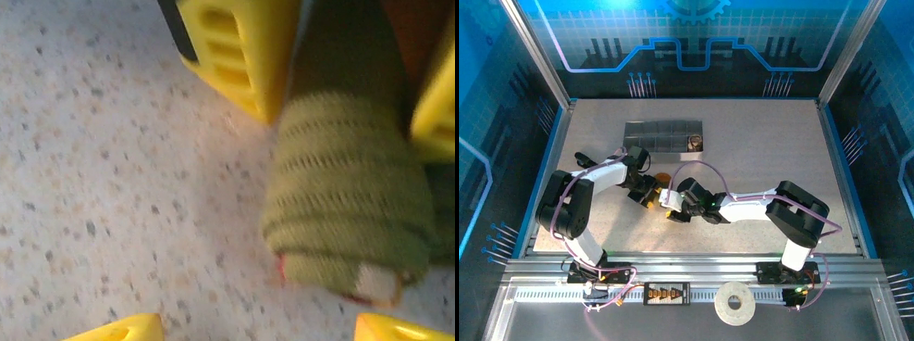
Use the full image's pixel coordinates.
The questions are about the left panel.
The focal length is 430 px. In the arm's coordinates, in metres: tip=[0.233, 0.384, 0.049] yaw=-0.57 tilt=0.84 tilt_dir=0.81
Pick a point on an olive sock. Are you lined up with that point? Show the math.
Olive sock: pixel (344, 196)
Where the gripper would land if lowered vertically: (234, 336)
Error right in the picture ≈ 0.022 m
Error up in the picture ≈ 0.033 m
Picture right, in the arm's axes = (cos(yaw), sin(yaw)) = (cos(-0.57), sin(-0.57)) = (0.842, -0.540)
Picture up, in the arm's axes = (-sin(yaw), cos(yaw)) = (0.540, 0.842)
Move = error right × picture right + error up × picture up = 0.022 × (0.842, -0.540) + 0.033 × (0.540, 0.842) = (0.036, 0.016) m
Target = tip + move = (0.233, 0.384) + (0.036, 0.016) = (0.269, 0.400) m
Length of the move = √(0.036² + 0.016²) = 0.039 m
Lined up (within 0.02 m)? 0.039 ≥ 0.02, so no
